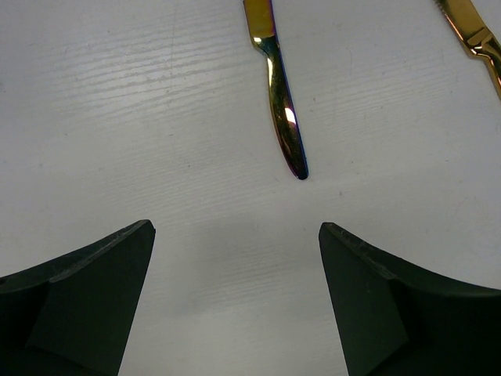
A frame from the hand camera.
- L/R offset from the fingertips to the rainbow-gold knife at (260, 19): Right: 0.5in
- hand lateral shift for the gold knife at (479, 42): Right: 6.7in
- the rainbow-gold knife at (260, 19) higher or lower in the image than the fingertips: Higher
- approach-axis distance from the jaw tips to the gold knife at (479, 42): 5.5in
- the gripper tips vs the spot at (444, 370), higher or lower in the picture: Higher
